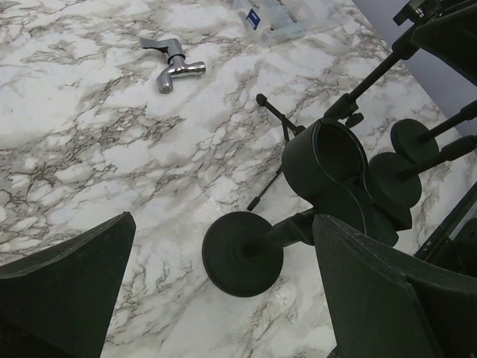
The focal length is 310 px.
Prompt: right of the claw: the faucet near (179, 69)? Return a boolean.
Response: False

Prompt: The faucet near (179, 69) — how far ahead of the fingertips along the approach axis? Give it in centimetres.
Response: 34.4 centimetres.

